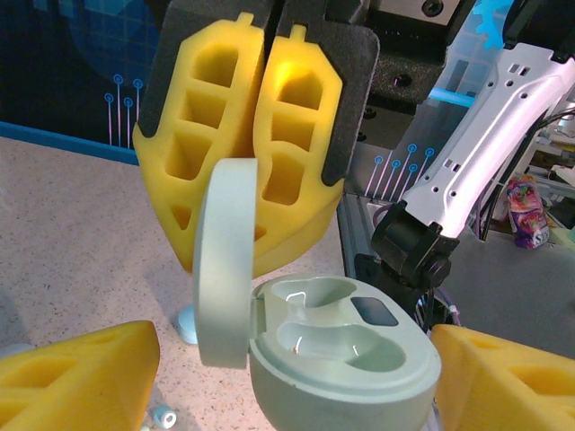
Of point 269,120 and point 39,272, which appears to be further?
point 39,272

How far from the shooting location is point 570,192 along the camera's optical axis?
40.18 inches

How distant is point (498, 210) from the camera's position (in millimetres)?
712

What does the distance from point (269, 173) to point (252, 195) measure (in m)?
0.02

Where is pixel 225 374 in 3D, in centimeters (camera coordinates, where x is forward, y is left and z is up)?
(34.6, 6.2, -15.9)

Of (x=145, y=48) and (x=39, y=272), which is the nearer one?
(x=39, y=272)

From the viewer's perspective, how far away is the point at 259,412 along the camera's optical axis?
1.052 ft

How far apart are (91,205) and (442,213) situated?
1.592ft

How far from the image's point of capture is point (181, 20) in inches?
3.39

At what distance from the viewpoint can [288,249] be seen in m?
0.09

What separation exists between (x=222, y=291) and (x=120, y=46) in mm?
691

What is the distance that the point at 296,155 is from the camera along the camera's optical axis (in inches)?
3.26

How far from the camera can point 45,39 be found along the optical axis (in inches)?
24.08

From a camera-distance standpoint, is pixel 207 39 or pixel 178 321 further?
pixel 178 321

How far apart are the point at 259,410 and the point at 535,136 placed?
613 mm

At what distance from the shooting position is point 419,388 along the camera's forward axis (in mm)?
60

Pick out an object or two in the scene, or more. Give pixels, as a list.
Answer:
- open charging case [341,359]

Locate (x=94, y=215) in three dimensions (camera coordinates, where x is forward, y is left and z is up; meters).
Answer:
(0.506, 0.281, -0.001)
